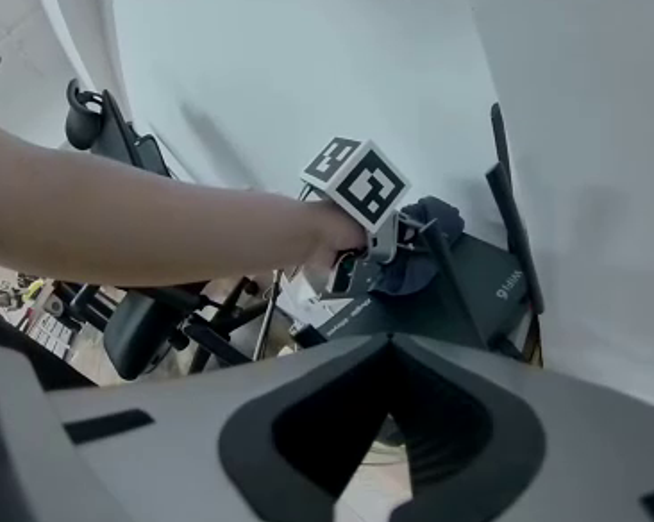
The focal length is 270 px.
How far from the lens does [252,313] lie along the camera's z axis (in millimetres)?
1178

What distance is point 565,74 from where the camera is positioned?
76 mm

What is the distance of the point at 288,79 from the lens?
41.1 cm

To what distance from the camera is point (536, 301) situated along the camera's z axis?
0.21m

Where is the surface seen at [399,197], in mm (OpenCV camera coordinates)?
(69, -60, 248)

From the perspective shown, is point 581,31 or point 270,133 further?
point 270,133

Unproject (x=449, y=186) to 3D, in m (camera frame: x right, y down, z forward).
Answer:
(0.184, -0.109, 0.370)

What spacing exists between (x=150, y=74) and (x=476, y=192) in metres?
1.30

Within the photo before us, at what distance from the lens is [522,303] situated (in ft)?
0.78

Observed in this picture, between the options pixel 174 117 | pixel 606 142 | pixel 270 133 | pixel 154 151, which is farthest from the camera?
pixel 154 151

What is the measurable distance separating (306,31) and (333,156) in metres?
0.23

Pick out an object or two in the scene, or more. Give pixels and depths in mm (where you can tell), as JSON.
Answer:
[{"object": "office chair", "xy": [154, 317], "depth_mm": 834}, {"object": "cloth", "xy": [431, 224]}]

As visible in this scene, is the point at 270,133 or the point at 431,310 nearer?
the point at 431,310

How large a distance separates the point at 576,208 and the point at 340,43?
335 mm

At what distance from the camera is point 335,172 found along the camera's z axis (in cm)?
22.8

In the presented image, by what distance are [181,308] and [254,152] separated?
0.54 meters

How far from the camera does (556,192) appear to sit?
0.13 meters

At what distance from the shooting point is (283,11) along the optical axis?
11.44 inches
